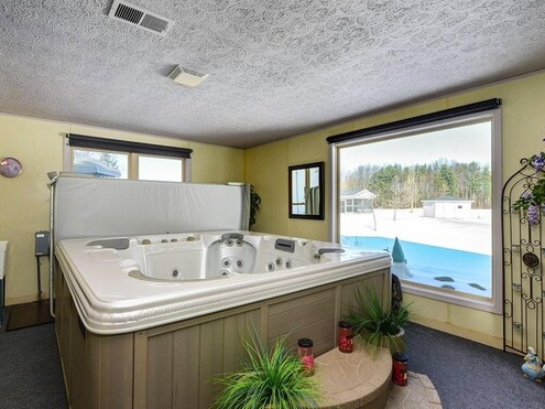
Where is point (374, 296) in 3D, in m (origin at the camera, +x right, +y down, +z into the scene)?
(0.67, 0.61, 2.03)

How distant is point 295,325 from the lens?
1.61 meters

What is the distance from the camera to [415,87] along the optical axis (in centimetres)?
264

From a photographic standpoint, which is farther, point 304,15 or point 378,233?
point 378,233

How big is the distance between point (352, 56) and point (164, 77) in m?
1.42

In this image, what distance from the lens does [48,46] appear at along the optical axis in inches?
68.0

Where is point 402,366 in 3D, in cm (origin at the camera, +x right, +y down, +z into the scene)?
(75, 95, 180)

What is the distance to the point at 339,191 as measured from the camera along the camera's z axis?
3.77m

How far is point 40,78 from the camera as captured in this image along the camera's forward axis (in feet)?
7.03

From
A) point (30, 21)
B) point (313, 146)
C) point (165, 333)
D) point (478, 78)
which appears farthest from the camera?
point (313, 146)

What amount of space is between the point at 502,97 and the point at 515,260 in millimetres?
1296

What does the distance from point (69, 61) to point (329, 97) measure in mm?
2153

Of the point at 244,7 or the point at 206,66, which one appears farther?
the point at 206,66

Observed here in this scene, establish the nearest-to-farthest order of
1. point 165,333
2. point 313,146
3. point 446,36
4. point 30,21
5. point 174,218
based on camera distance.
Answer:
point 165,333, point 30,21, point 446,36, point 174,218, point 313,146

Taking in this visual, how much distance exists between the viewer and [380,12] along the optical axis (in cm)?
163

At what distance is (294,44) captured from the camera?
1.89 metres

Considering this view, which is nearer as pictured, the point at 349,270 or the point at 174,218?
the point at 349,270

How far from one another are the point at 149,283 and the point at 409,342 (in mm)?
2225

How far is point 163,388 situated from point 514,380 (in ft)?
7.35

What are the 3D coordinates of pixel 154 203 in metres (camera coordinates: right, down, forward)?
(-1.29, -0.01, 3.05)

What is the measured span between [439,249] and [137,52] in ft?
10.2

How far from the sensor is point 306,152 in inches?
160

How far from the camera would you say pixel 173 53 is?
1910 mm
